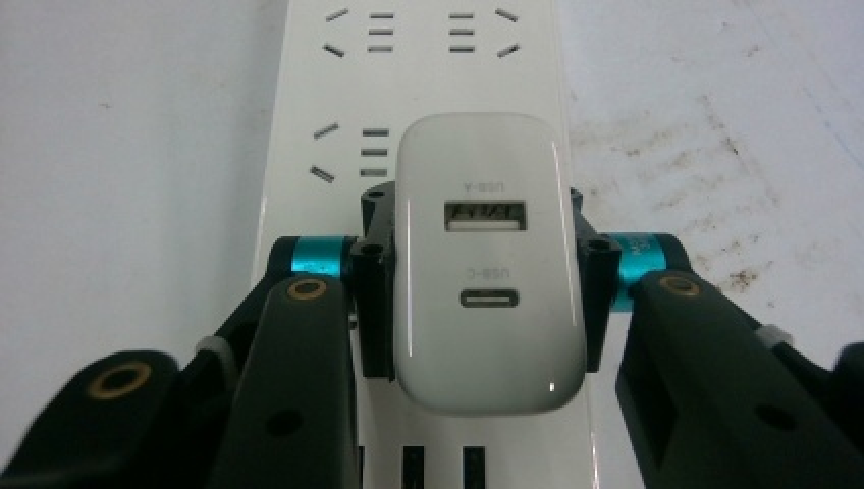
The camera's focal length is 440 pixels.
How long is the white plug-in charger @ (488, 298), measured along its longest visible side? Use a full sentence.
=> The span of the white plug-in charger @ (488, 298) along its longest direction is 0.058 metres.
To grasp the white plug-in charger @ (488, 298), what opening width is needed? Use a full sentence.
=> The white plug-in charger @ (488, 298) measures 0.034 metres across.
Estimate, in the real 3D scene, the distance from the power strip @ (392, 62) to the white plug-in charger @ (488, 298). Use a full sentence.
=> The straight-line distance between the power strip @ (392, 62) and the white plug-in charger @ (488, 298) is 0.086 metres.
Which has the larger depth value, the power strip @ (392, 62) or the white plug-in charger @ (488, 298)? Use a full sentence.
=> Between the power strip @ (392, 62) and the white plug-in charger @ (488, 298), the greater distance from the camera belongs to the power strip.
